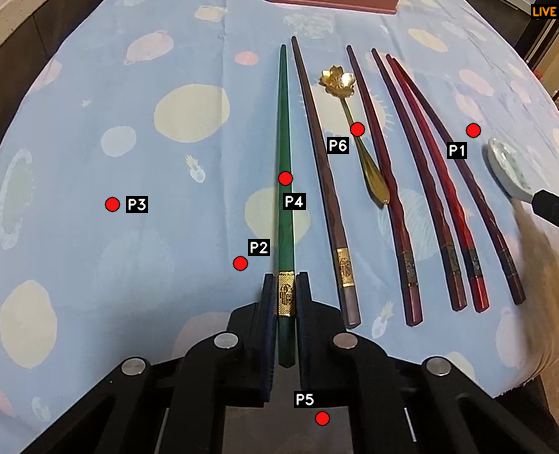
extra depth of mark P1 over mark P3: 2.8 inches
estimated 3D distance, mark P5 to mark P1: 9.9 inches
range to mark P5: 4.6 inches
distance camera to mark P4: 6.5 inches
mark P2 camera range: 5.7 inches
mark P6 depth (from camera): 7.7 inches
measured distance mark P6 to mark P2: 4.8 inches
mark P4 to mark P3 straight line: 3.8 inches
